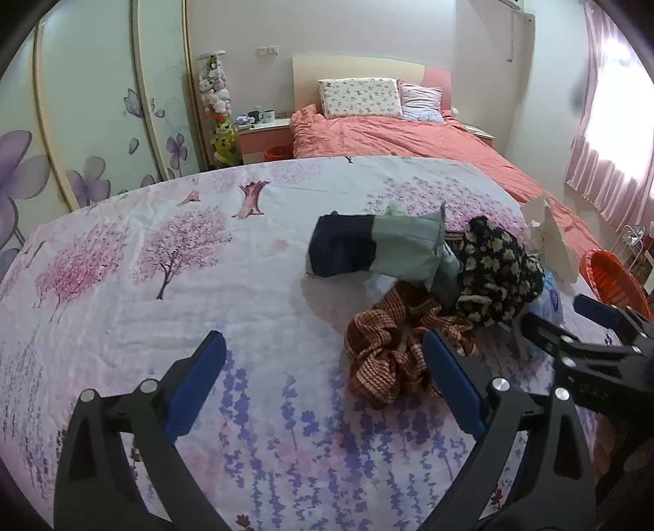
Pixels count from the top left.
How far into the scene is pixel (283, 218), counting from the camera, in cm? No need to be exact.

28 centimetres.

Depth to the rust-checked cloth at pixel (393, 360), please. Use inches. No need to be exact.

5 inches.

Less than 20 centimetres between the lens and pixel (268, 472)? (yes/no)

Yes.

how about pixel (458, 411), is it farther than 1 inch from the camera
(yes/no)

Yes.

